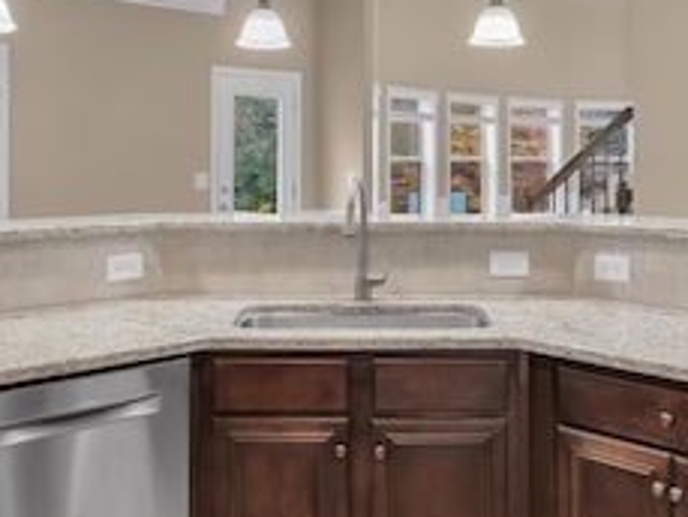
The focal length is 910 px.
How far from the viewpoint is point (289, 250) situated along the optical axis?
10.6ft

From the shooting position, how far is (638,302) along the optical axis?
3.02 metres

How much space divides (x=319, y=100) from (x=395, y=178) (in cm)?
106

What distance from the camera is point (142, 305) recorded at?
3.03 meters

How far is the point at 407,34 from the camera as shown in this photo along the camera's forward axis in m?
8.78

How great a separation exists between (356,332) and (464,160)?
7.20 metres

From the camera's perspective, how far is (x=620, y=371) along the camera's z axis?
234 cm

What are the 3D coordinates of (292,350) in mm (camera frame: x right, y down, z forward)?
(-134, 236, 2544)

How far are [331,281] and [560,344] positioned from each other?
980 millimetres

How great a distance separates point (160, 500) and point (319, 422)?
0.46m

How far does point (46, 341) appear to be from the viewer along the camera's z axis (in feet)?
8.20

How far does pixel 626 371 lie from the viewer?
233 cm

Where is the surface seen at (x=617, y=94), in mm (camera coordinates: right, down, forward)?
(3274, -1980, 10621)

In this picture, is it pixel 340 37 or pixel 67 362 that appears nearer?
pixel 67 362

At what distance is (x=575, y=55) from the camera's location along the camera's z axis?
10.4 meters

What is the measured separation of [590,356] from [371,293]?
3.01ft

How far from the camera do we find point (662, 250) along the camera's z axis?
9.72ft

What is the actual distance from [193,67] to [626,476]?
5950 mm

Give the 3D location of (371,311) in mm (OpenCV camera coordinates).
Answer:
(94, 158, 3039)

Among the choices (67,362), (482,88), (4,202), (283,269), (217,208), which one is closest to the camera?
(67,362)

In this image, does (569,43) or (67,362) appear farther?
(569,43)

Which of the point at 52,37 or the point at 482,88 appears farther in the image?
the point at 482,88

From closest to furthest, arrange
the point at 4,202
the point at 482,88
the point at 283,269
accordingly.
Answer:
the point at 283,269, the point at 4,202, the point at 482,88
